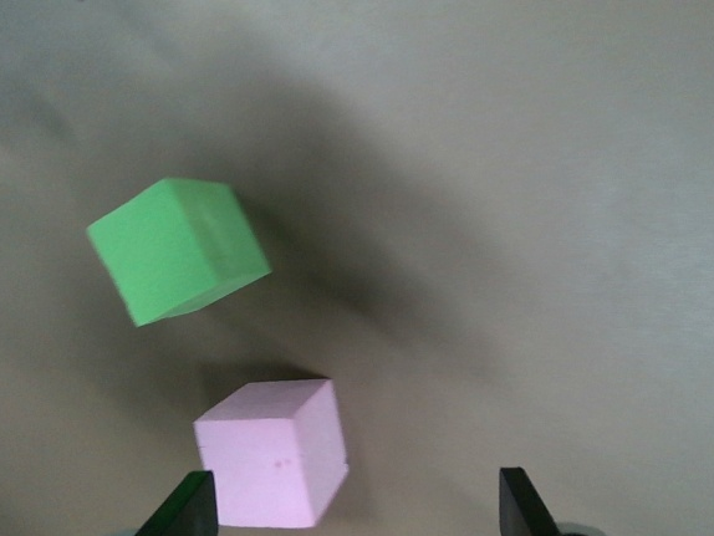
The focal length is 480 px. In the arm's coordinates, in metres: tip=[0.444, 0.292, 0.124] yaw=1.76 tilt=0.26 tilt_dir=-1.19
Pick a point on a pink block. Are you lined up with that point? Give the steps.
Pink block: pixel (273, 453)
Going straight down, the gripper lands at: (425, 366)
Offset right in the image ≈ -0.067 m
Offset up in the image ≈ -0.030 m
Image right, in the arm's axes = (cos(yaw), sin(yaw)) = (cos(1.76), sin(1.76)) = (-0.188, 0.982)
Image up, in the arm's axes = (-sin(yaw), cos(yaw)) = (-0.982, -0.188)
Move = offset right * image right + offset up * image up = -0.067 * (-0.188, 0.982) + (-0.030) * (-0.982, -0.188) = (0.042, -0.060) m
New position = tip + move = (0.444, 0.292) + (0.042, -0.060) = (0.486, 0.232) m
Distance to move = sqrt(0.042^2 + (-0.060)^2) = 0.073 m
Lined up (within 0.02 m)? 0.073 >= 0.02, so no
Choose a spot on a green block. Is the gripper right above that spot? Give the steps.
Green block: pixel (177, 249)
Going straight down, the gripper lands at: (425, 366)
Offset right in the image ≈ -0.105 m
Offset up in the image ≈ 0.074 m
Image right, in the arm's axes = (cos(yaw), sin(yaw)) = (cos(1.76), sin(1.76)) = (-0.188, 0.982)
Image up, in the arm's axes = (-sin(yaw), cos(yaw)) = (-0.982, -0.188)
Move = offset right * image right + offset up * image up = -0.105 * (-0.188, 0.982) + 0.074 * (-0.982, -0.188) = (-0.053, -0.117) m
New position = tip + move = (0.444, 0.292) + (-0.053, -0.117) = (0.391, 0.175) m
Distance to move = sqrt((-0.053)^2 + (-0.117)^2) = 0.128 m
Lined up (within 0.02 m)? 0.128 >= 0.02, so no
